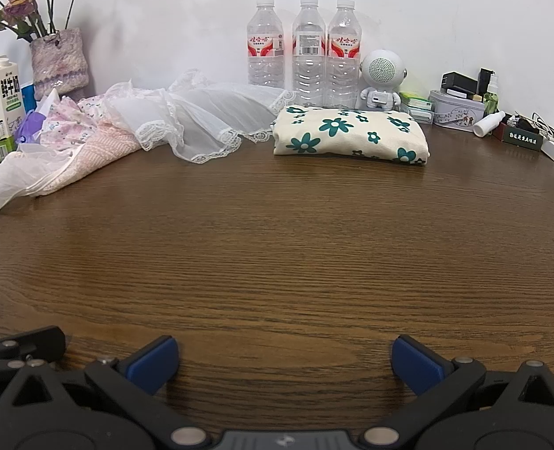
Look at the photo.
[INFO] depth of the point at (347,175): 12.6in
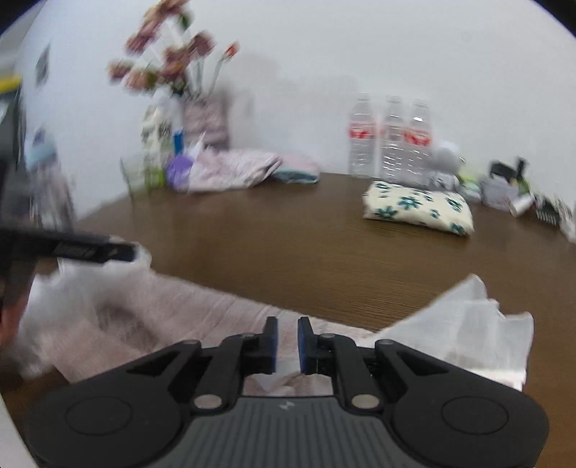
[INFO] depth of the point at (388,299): 9.6in
